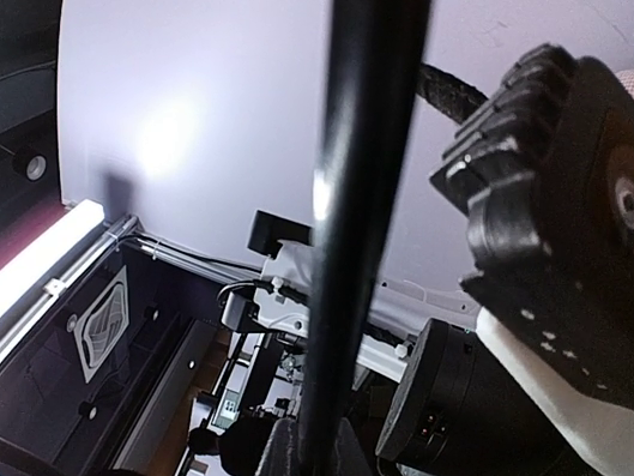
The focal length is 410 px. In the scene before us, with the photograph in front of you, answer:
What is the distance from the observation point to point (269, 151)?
0.656m

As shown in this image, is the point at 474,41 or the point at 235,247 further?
the point at 235,247

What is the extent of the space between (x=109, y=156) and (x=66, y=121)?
125 mm

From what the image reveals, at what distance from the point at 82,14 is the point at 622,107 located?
2.576 feet

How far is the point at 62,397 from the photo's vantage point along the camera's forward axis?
360.2 centimetres

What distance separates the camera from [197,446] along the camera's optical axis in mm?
2872

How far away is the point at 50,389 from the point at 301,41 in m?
4.448

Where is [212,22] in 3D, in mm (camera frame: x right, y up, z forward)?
(-158, 328, 549)

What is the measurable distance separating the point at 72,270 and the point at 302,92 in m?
0.490

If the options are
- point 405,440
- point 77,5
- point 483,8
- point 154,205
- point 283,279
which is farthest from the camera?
point 154,205

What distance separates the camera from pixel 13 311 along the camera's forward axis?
1.642 ft

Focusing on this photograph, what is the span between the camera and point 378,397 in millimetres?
3134

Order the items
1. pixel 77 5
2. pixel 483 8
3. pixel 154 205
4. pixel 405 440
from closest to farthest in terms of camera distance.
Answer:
pixel 405 440 < pixel 483 8 < pixel 77 5 < pixel 154 205

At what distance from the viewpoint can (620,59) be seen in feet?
1.527

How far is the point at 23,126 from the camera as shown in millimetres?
2287

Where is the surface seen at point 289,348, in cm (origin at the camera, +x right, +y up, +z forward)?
(-7.1, -28.5, 103.1)

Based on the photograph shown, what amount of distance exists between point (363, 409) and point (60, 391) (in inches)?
124.70

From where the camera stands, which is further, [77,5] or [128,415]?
[128,415]

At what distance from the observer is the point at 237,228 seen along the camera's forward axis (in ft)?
2.477

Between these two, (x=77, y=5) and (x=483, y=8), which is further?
(x=77, y=5)

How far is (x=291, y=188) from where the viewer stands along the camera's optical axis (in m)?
0.687

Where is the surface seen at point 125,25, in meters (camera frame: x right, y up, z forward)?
(-0.321, 0.354, 0.569)
